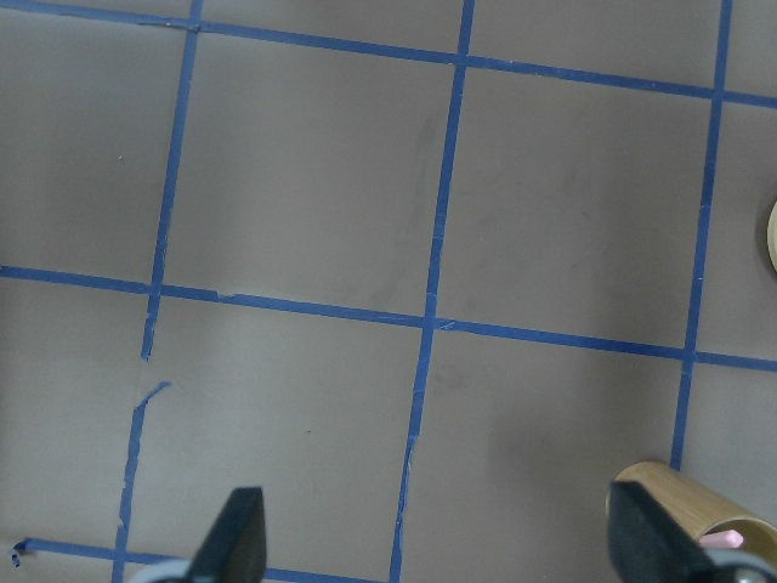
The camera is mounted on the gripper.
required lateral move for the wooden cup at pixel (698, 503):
right
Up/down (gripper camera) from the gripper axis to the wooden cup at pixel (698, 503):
down
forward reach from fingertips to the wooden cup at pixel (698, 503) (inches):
9
